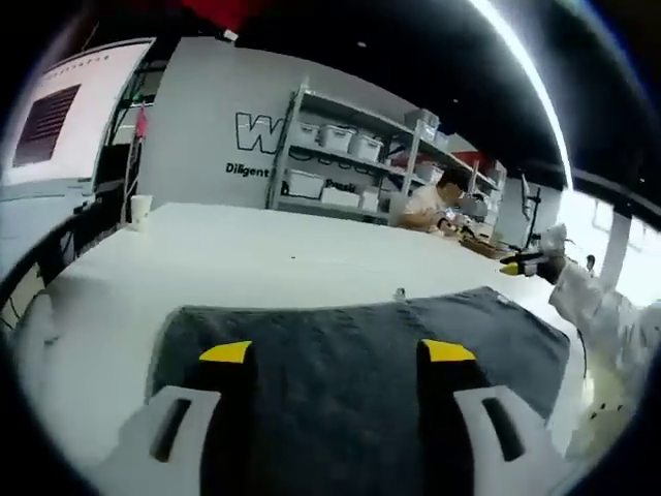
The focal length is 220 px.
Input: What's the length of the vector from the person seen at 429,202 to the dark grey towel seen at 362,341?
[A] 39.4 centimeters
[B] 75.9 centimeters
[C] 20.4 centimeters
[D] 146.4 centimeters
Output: D
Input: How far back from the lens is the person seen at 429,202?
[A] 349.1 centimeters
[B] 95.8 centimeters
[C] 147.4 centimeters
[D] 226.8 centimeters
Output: C
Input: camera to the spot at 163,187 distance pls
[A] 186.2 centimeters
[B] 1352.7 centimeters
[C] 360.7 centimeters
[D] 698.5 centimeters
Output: A
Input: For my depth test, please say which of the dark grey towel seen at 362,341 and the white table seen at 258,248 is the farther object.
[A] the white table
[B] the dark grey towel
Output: A
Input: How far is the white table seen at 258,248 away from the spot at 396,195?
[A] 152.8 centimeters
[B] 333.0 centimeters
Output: A
